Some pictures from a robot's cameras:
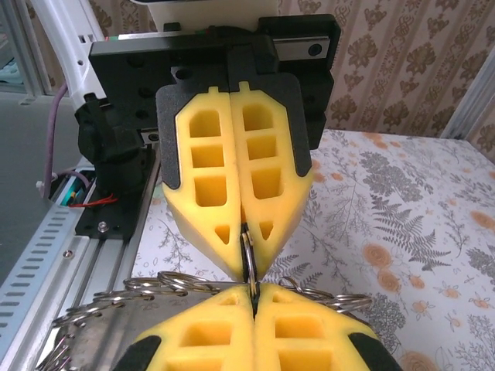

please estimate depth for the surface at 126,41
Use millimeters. 117
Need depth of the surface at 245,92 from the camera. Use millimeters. 110
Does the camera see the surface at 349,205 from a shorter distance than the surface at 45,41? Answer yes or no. yes
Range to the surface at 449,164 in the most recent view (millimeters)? 638
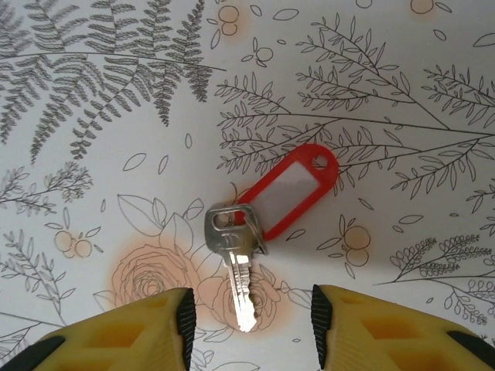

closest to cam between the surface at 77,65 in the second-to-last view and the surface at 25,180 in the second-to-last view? surface at 77,65 in the second-to-last view
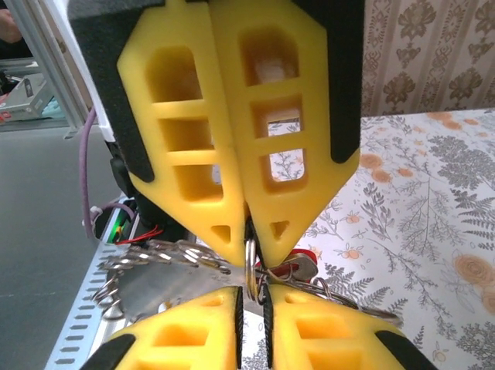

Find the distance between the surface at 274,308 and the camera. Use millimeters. 74
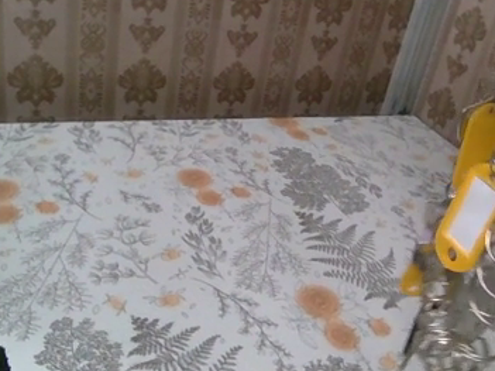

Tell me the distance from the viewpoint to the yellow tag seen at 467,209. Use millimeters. 216
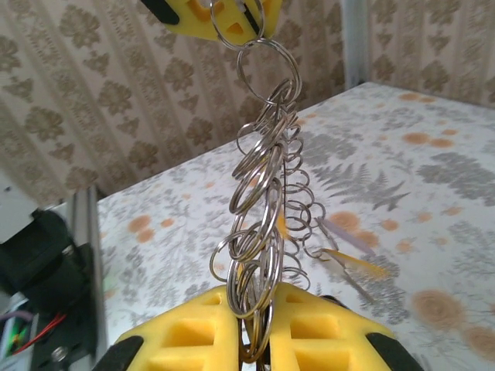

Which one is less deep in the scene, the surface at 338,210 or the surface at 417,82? surface at 338,210
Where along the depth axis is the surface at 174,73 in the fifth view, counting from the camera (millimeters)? 644
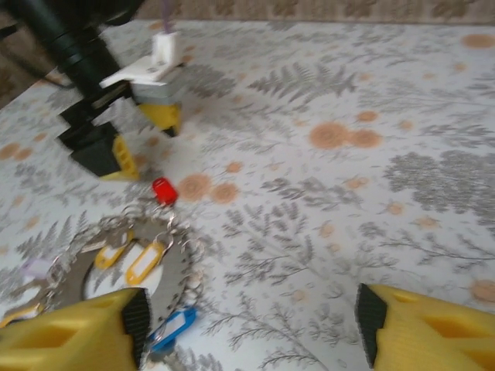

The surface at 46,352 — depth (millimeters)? 61
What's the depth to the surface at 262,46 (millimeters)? 527
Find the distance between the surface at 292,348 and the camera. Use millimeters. 234
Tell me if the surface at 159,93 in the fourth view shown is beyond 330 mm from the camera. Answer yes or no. yes
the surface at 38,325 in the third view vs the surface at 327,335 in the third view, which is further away surface at 38,325 in the third view
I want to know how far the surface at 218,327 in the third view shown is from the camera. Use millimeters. 68
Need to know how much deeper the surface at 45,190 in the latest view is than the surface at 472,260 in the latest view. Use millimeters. 165
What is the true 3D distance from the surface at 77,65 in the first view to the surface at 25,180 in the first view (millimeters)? 222
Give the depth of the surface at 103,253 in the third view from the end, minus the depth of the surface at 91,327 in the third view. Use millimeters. 188
